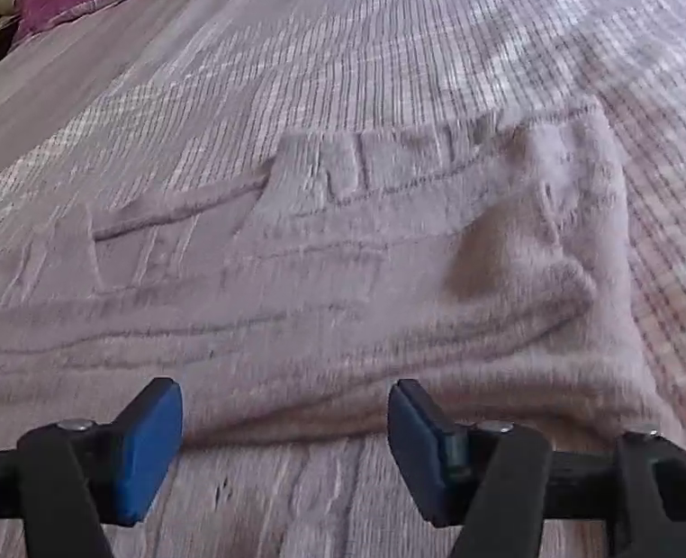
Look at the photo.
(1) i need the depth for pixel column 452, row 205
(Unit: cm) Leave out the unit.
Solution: 30.0
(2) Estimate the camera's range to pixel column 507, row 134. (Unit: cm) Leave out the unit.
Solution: 31.5
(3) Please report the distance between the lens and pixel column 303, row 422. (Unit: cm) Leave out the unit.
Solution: 22.6
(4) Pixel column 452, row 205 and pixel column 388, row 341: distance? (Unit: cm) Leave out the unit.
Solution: 9.5
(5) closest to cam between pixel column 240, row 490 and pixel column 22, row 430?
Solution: pixel column 240, row 490
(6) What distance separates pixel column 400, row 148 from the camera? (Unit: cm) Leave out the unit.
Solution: 35.9
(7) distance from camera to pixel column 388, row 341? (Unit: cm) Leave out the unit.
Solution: 22.8
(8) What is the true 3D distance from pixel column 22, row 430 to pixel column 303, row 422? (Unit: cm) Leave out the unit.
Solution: 12.8
